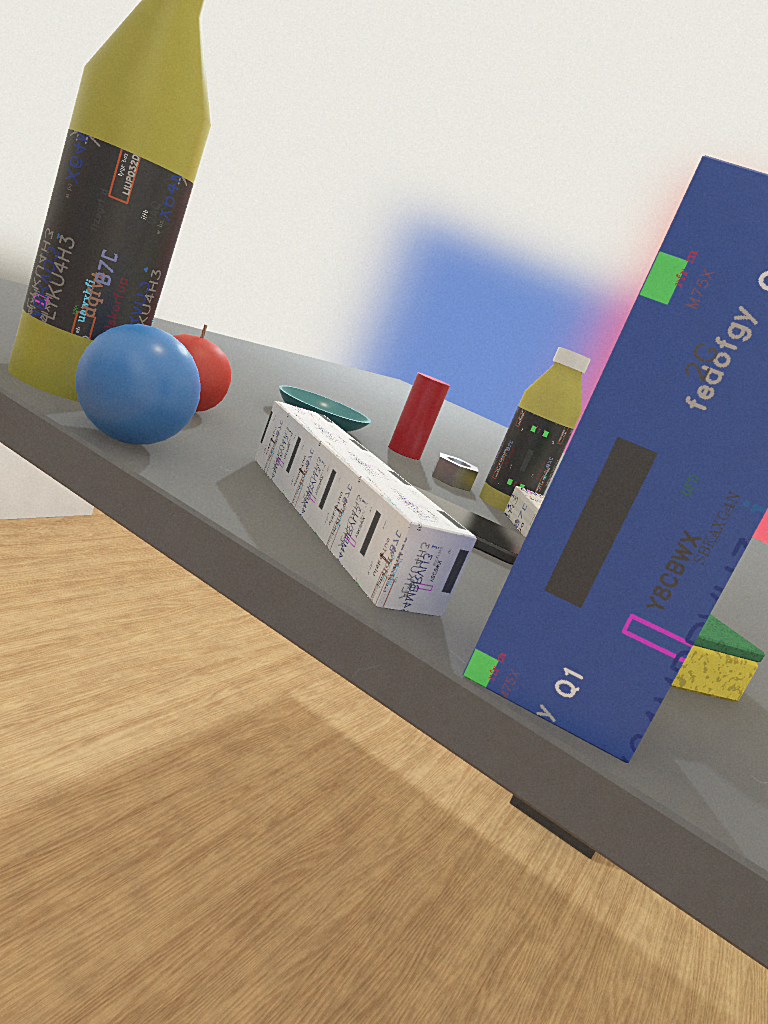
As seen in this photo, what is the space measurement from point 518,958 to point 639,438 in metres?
1.537

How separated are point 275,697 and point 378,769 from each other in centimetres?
35.2

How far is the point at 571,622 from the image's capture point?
27.7 cm

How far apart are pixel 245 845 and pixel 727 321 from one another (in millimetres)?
1491

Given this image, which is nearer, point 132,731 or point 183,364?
point 183,364

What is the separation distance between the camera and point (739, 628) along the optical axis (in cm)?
57.3

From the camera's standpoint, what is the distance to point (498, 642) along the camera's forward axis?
288 mm

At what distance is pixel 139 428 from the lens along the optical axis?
1.290ft

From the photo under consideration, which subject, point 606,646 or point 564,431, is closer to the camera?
point 606,646

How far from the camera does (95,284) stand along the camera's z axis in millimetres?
438

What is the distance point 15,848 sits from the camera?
4.171ft

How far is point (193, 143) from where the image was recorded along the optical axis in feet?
1.445

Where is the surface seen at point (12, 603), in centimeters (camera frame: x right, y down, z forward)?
(-100.4, 24.7, 197.6)

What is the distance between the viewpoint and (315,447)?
0.413 m

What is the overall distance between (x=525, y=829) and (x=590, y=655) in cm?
182.0

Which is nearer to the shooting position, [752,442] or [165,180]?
[752,442]

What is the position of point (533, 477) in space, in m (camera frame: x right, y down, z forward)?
(0.132, -0.030, 0.646)
